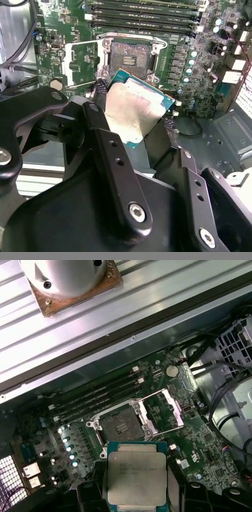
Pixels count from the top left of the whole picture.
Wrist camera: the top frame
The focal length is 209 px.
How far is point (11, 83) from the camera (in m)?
0.359
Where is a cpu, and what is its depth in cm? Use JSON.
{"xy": [134, 112], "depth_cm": 14.2}
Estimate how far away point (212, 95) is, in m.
0.346
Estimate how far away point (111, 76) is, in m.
0.328
